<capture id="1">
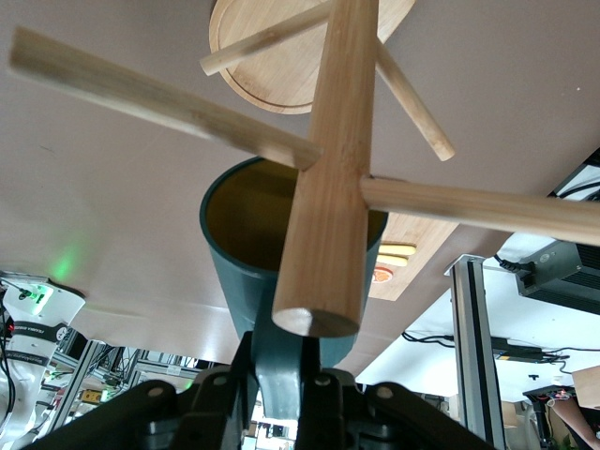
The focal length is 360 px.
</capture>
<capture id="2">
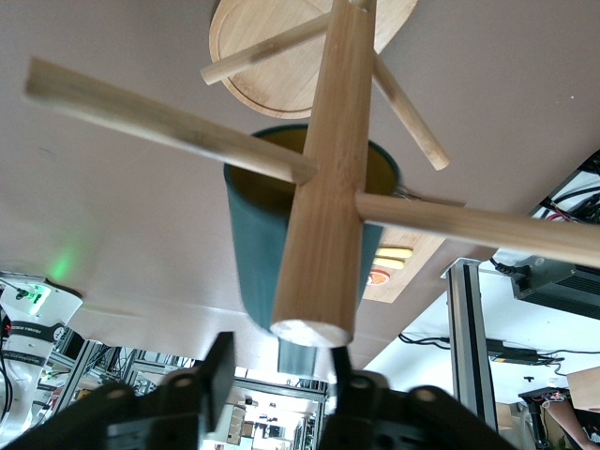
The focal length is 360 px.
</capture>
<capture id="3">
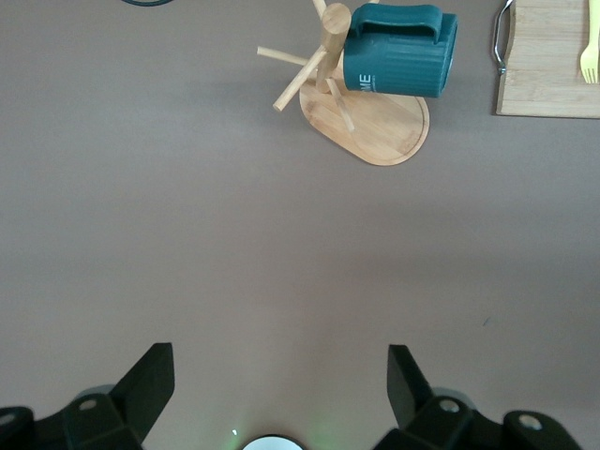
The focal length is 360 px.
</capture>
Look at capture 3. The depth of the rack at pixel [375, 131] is 58.4 cm.
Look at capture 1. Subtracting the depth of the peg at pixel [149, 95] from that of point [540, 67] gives 23.9 cm.
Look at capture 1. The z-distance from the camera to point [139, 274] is 87.3 cm.
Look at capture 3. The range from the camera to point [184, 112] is 59.2 cm.
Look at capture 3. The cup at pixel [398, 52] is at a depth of 33.4 cm.
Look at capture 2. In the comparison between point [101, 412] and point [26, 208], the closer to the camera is point [101, 412].
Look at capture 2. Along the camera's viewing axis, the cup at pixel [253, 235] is 15.2 cm out.
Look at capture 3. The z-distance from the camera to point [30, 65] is 58.0 cm.
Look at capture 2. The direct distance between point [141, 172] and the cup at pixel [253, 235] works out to 44.5 cm.
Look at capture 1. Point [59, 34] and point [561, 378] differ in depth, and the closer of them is point [59, 34].
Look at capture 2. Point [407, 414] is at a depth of 10.6 cm.
